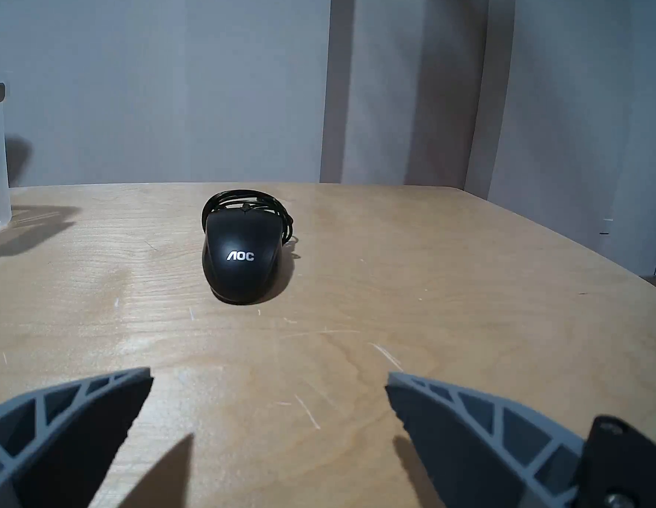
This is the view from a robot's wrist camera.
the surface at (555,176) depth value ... 175 centimetres
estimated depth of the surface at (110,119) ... 127 centimetres
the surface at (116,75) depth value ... 123 centimetres
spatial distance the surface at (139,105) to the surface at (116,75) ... 14 centimetres
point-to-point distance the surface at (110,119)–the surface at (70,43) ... 32 centimetres
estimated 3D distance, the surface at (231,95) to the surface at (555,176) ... 154 centimetres
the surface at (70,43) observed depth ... 113 centimetres
